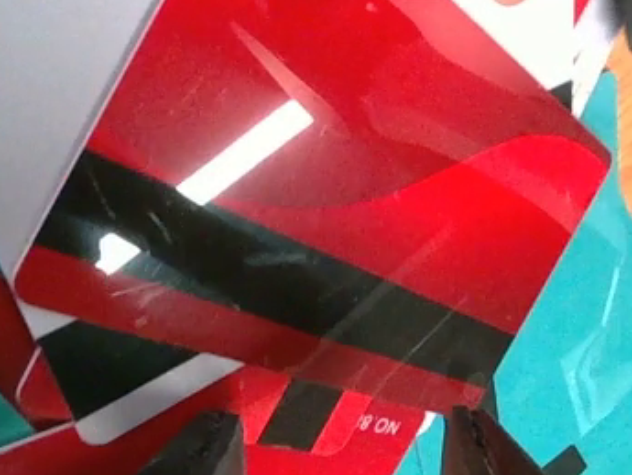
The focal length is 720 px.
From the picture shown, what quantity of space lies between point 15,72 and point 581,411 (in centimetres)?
14.1

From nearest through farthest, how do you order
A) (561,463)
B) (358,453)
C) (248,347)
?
(248,347), (358,453), (561,463)

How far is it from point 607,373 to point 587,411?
0.033 feet

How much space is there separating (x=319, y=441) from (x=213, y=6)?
68 mm

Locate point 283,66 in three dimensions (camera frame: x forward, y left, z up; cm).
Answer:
(8.2, 0.4, 2.0)

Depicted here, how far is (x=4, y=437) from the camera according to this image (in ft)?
0.269

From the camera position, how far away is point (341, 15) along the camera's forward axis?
8.4 centimetres

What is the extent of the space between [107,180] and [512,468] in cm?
5.2

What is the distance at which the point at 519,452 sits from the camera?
0.079 m

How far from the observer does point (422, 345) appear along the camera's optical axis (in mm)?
117

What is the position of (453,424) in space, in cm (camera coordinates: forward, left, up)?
(9.2, -1.7, -2.3)

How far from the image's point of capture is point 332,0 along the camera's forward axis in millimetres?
82

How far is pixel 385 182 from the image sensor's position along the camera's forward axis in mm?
98

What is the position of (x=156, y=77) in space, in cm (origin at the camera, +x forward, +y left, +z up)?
(7.5, 1.7, 1.7)

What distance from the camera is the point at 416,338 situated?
115 mm

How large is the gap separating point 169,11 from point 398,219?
4.5 cm

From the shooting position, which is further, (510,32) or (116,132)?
(510,32)

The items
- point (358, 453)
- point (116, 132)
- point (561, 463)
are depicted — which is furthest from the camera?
point (561, 463)

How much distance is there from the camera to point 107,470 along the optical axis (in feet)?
0.300

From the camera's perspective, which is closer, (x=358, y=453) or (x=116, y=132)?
(x=116, y=132)

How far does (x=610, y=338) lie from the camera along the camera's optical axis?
156 mm

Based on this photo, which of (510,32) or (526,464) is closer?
(526,464)
